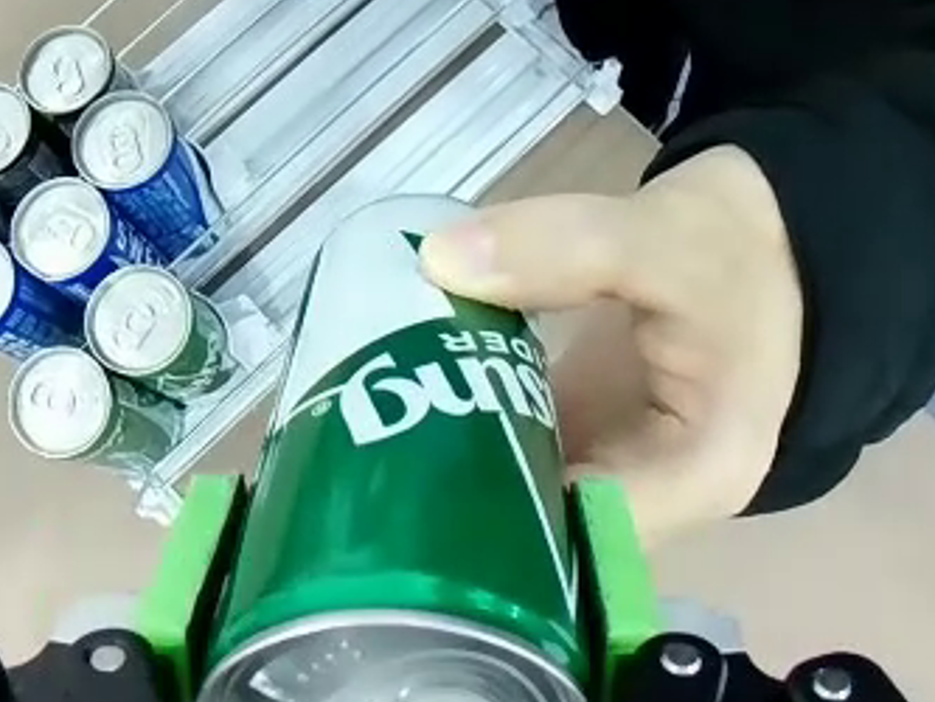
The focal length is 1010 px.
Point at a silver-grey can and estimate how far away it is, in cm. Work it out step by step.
Location: (153, 327)
Edges: (140, 379), (187, 286)
Span in pixels = sqrt((187 - 140)^2 + (379 - 286)^2) = 104 px
Real span: about 4.8 cm
Depth = focal length * real span / span in pixels = 1010 * 4.8 / 104 = 46.6 cm
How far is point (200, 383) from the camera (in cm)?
52.1
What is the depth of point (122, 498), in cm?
57.6
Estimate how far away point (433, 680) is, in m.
0.102
